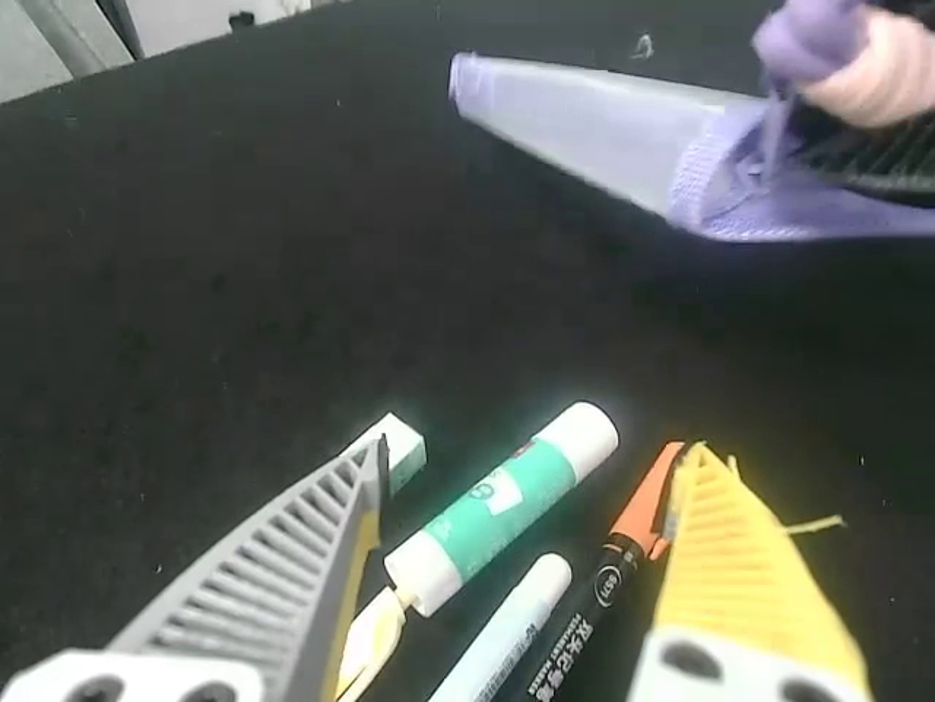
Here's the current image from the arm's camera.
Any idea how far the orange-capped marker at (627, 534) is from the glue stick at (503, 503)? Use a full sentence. From the orange-capped marker to the glue stick it is 1.5 inches.
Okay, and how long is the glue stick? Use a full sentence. In real life, the glue stick is about 3.4 inches long.
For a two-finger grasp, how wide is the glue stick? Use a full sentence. The width across the glue stick works out to 0.8 inches.
